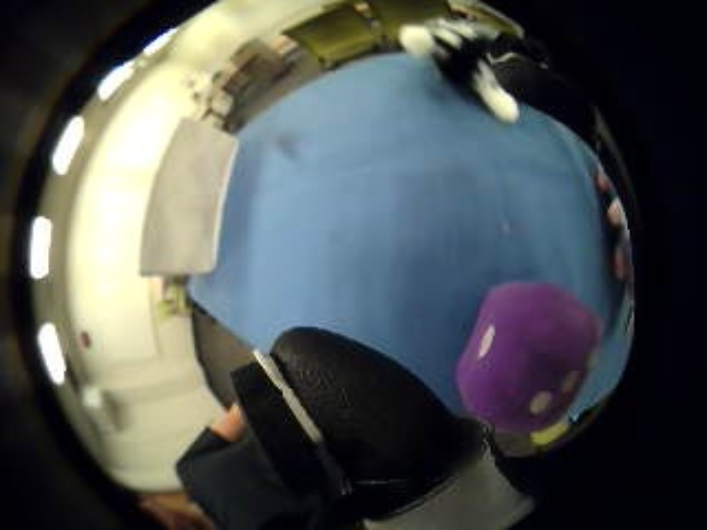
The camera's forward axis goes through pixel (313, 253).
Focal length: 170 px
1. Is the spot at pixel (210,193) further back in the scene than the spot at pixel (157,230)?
Yes
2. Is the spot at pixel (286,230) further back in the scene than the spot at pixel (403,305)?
Yes
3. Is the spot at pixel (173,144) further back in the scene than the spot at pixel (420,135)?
Yes
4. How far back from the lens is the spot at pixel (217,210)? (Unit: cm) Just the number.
31.9
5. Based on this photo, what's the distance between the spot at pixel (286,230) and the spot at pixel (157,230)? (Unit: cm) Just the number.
23.7
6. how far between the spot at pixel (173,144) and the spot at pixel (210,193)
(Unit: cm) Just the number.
12.9
